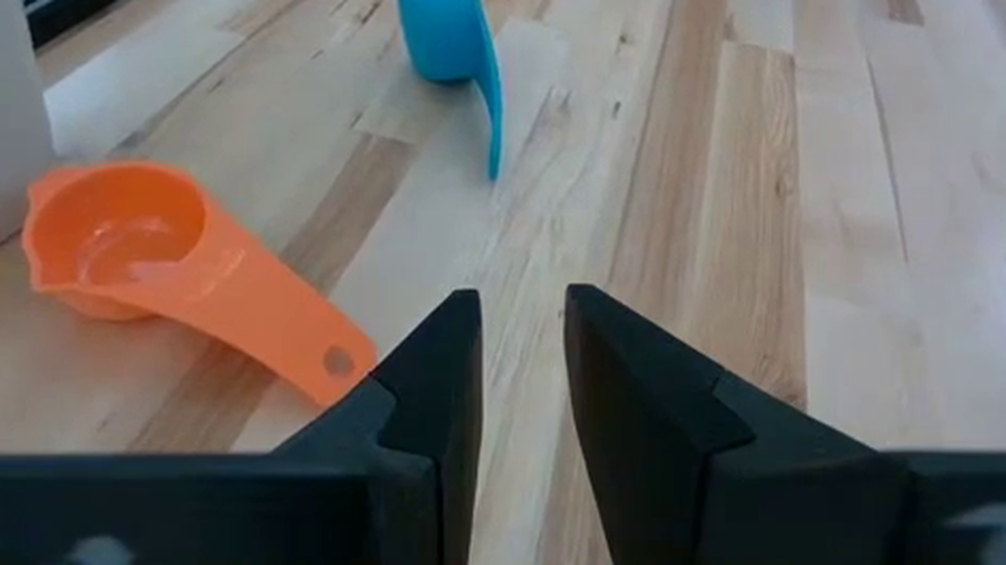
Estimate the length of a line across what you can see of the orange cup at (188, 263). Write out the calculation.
True span ~ 12.5 cm
Endpoints: (30, 203), (359, 329)
Apparent span = sqrt((359 - 30)**2 + (329 - 203)**2) = 352 px
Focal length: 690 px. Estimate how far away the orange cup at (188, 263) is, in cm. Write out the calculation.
Distance from the camera = focal length * true span / apparent span = 690 * 12.5 / 352 = 24.5 cm
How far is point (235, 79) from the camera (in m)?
0.368
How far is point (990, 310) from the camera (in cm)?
27.8
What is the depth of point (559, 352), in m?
0.251
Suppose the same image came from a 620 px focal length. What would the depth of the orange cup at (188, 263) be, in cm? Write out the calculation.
Distance from the camera = focal length * true span / apparent span = 620 * 12.5 / 352 = 22.0 cm
